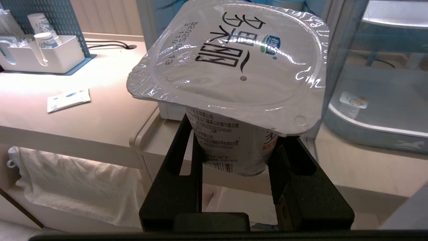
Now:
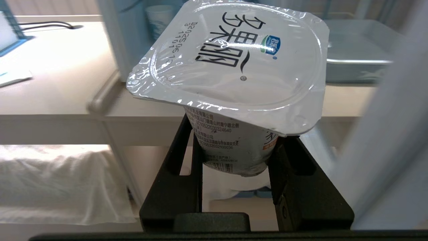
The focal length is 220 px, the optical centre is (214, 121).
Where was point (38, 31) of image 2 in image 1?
[101, 50]
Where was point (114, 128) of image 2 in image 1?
[149, 161]
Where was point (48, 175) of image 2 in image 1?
[92, 176]
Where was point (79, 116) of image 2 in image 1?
[124, 147]
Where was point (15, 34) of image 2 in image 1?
[83, 52]
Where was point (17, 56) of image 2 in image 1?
[82, 76]
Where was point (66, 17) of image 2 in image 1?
[124, 37]
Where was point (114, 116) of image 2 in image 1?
[150, 153]
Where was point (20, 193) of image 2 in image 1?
[70, 186]
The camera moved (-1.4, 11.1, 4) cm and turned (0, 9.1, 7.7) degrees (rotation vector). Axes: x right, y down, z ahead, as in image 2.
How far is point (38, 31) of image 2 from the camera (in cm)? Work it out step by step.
Match in image 1: (101, 50)
Lens distortion: small
With the camera's turn undone = (101, 50) rotated by (0, -9.1, -7.7) degrees = (43, 62)
Shift in y = 62 − 31 = 31 px
Pixels from centre = 62 − 121 = -59 px
Depth = (focal length × move down − pixels from centre × move ahead) / shift = (220 × 11.1 − (-59) × 4) / 31 = (2442 − (-236)) / 31 = 2678 / 31 = 86.4 cm
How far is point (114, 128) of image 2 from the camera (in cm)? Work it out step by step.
Match in image 1: (149, 161)
Lens distortion: small
With the camera's turn undone = (149, 161) rotated by (0, -9.1, -7.7) degrees = (115, 175)
Shift in y = 175 − 128 = 47 px
Pixels from centre = 175 − 121 = 54 px
Depth = (focal length × move down − pixels from centre × move ahead) / shift = (220 × 11.1 − 54 × 4) / 47 = (2442 − 216) / 47 = 2226 / 47 = 47.4 cm
